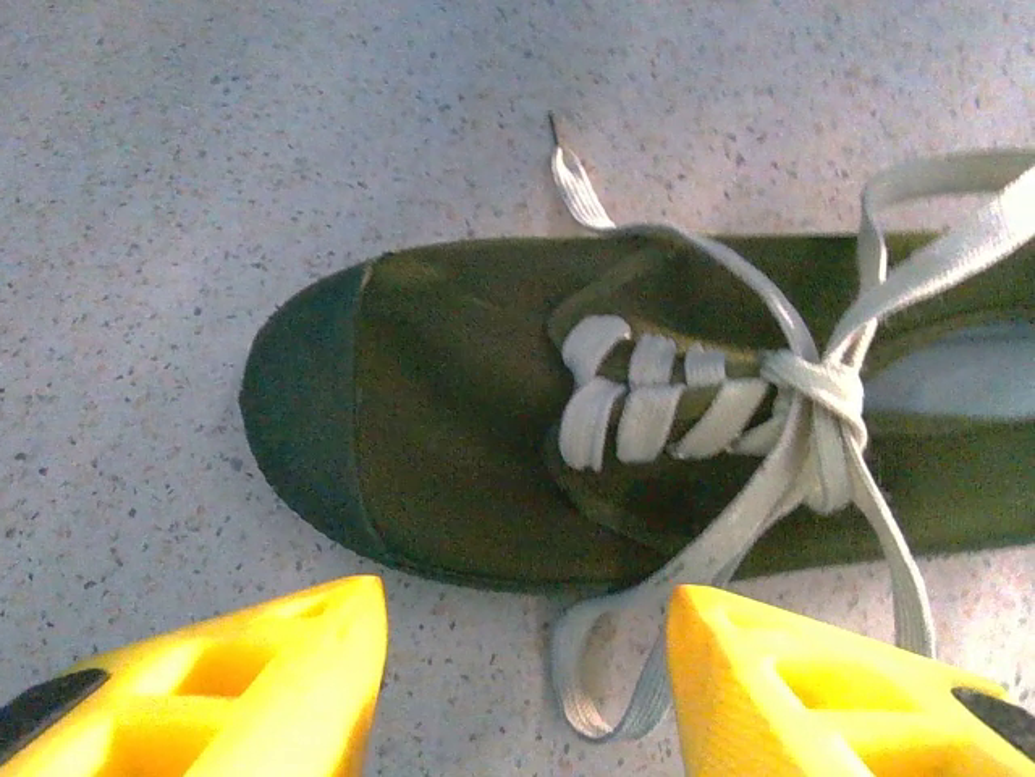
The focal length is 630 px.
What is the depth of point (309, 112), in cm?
25.5
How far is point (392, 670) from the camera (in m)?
0.183
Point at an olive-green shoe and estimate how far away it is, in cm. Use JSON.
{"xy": [523, 413], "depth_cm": 15.9}
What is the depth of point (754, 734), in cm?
6.0
